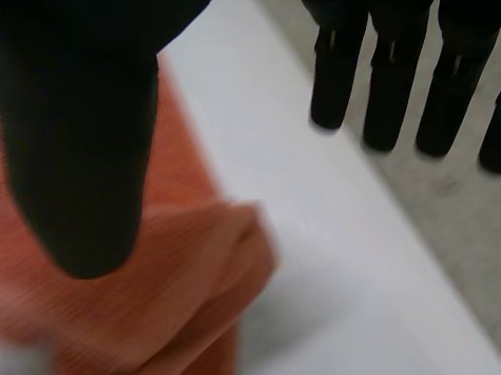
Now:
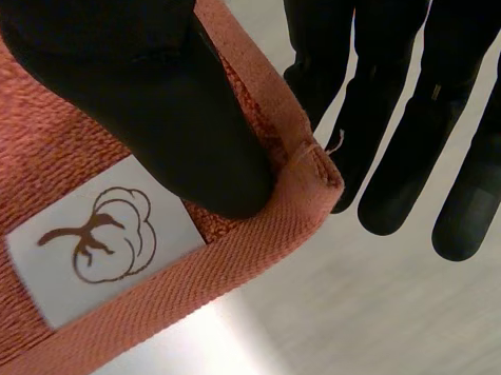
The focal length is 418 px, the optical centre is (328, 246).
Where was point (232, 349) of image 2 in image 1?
[491, 343]
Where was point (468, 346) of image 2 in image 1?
out of view
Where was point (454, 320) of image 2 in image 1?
out of view
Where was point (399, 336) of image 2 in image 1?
out of view
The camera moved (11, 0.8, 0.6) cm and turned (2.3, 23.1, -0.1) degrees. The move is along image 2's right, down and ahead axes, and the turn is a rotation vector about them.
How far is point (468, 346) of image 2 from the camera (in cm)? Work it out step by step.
Same point in image 1: out of view, so can't triangulate
Estimated depth ≈ 54.0 cm
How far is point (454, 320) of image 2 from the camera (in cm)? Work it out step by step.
Same point in image 1: out of view, so can't triangulate
Estimated depth ≈ 53.6 cm
